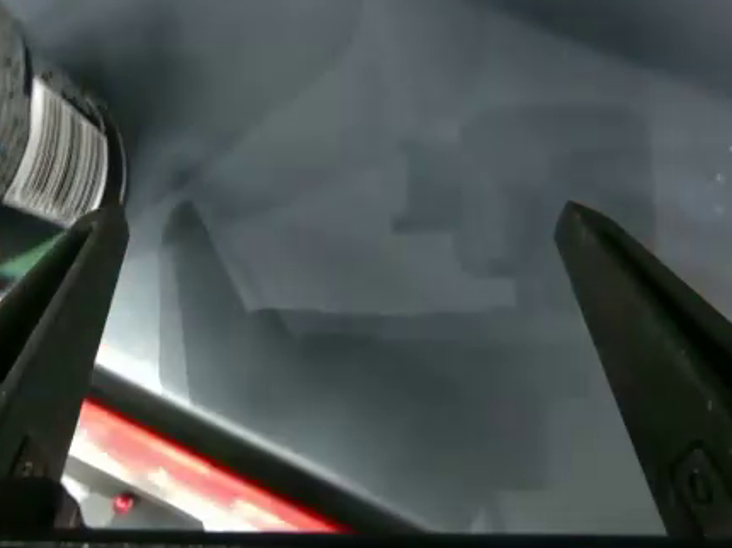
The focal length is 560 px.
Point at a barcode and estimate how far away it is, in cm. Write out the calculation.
Pixel: (57, 188)
Opposite edges: (48, 219), (75, 110)
Size in the image = sqrt((75 - 48)^2 + (219 - 110)^2) = 112 px
Physical size: about 2.7 cm
Distance = focal length * physical size / size in the image = 560 * 2.7 / 112 = 13.5 cm
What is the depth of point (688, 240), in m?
0.150
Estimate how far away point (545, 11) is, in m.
0.164
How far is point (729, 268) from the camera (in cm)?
14.8
